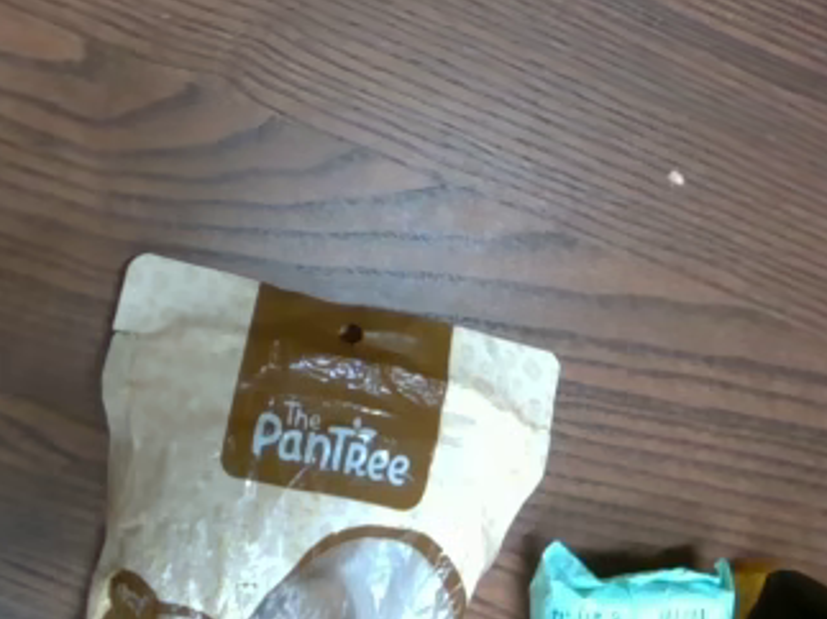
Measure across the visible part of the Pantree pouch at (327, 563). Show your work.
Actual size ≈ 12.7 cm
Endpoints: (109, 522), (471, 590)
Size in pixels = √((471 − 109)² + (590 − 522)²) = 368 px
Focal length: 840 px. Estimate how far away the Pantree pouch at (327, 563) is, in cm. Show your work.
Distance from the camera = focal length × actual size ÷ size in pixels = 840 × 12.7 ÷ 368 = 29.0 cm
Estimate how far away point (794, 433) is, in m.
0.324
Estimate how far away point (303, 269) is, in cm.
29.5
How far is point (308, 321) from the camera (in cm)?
28.0
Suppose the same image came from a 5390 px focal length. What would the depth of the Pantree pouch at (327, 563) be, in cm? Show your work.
Distance from the camera = focal length × actual size ÷ size in pixels = 5390 × 12.7 ÷ 368 = 186.0 cm
